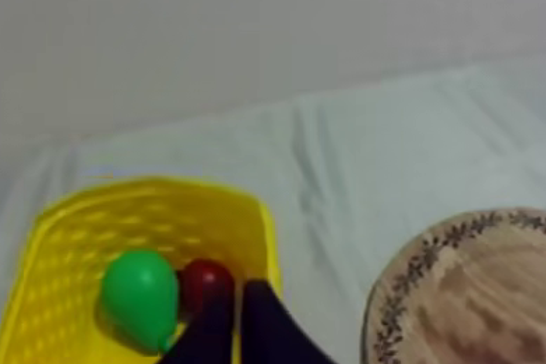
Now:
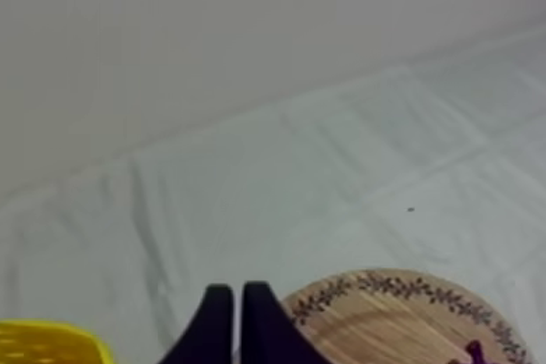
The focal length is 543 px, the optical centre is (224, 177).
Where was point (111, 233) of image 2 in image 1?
[264, 159]
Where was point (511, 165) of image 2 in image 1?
out of view
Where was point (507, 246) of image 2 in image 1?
out of view
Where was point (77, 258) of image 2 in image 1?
[227, 176]
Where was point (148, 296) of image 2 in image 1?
[295, 212]
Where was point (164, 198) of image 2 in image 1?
[320, 137]
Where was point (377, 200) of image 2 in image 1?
[527, 158]
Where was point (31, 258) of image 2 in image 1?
[179, 173]
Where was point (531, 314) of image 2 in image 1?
out of view
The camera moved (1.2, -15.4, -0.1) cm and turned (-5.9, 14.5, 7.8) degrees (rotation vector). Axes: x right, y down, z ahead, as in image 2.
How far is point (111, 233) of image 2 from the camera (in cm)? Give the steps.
In image 1: (264, 159)
Lens distortion: small
With the camera's turn undone = (264, 159) rotated by (5.9, -14.5, -7.8) degrees = (119, 106)
Disparity in y = 106 - 233 = -127 px
Pixels from centre = 106 - 177 = -71 px
Depth = (focal length · move down - pixels from centre · move ahead) / disparity = (543 · (-15.4) - (-71) · (-0.1)) / (-127) = (-8362.2 - 7.1) / (-127) = -8369.3 / (-127) = 65.9 cm
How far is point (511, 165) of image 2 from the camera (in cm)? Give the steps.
In image 1: out of view, so can't triangulate
Depth by eye ≈ 66.1 cm
